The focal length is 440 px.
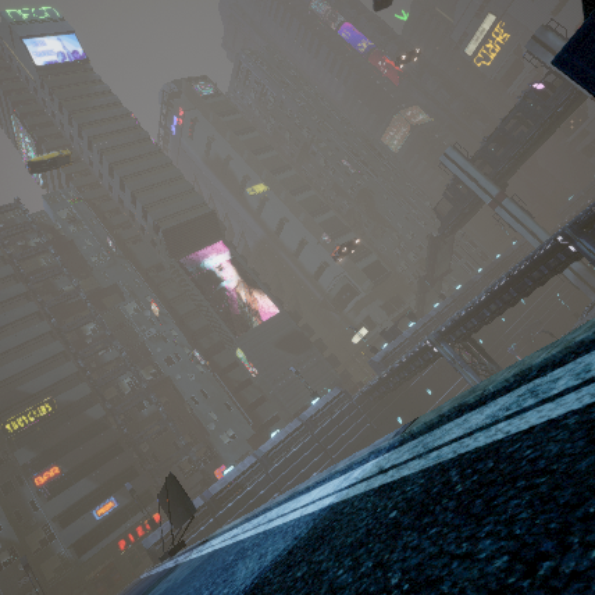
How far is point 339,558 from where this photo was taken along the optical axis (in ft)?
7.00

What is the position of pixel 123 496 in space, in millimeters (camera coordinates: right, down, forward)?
(-17520, 19936, 43088)

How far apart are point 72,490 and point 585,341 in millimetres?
49544

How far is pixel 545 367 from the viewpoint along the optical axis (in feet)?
8.62

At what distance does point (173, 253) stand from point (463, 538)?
63.6 meters

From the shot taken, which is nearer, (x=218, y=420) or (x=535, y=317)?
(x=218, y=420)

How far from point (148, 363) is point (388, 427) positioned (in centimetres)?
2954

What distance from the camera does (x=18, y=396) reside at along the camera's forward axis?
44.5 m

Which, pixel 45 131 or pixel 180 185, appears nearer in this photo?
pixel 180 185

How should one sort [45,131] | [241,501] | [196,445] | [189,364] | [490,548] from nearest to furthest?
[490,548] < [241,501] < [196,445] < [189,364] < [45,131]

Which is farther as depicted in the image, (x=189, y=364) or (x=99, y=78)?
(x=99, y=78)

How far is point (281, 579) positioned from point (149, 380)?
54.6 metres

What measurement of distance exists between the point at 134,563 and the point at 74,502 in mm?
8822

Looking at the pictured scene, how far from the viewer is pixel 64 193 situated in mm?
63458

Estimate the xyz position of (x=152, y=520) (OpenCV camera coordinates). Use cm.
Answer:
(-1250, 1908, 3701)

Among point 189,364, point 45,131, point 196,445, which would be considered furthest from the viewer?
point 45,131

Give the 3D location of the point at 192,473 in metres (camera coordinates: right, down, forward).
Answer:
(-12.22, 20.28, 50.26)

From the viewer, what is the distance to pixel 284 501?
6.40m

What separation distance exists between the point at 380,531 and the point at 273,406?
58.2 metres

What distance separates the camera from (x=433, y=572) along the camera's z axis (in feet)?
4.49

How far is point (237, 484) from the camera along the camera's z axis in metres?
39.0

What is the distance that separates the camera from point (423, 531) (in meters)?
1.70

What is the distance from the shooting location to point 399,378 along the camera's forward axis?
1682 inches
